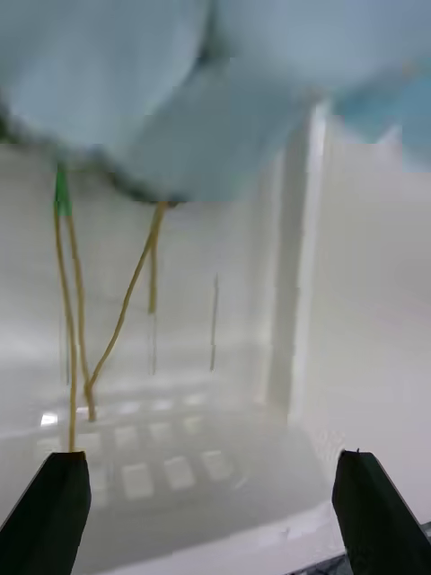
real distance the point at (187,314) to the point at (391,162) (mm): 239
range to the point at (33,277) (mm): 229
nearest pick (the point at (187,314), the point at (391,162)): point at (187,314)
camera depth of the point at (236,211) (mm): 272
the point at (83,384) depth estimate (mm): 247
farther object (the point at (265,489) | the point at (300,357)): point at (265,489)
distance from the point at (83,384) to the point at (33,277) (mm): 81
